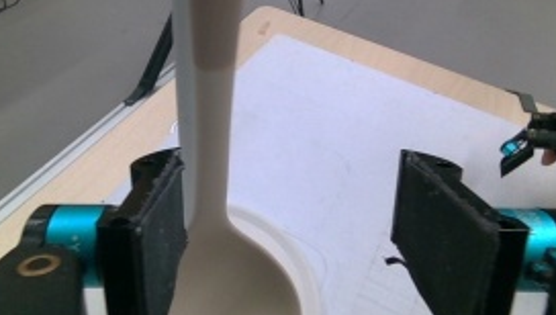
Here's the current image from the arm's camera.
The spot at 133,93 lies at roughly 1.51 m from the camera.
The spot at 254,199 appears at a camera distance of 0.47 m.
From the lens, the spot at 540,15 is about 2.46 m away.
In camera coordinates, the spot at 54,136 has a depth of 1.32 m.
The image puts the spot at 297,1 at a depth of 2.01 m.
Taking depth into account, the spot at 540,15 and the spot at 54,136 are 2.48 m apart.
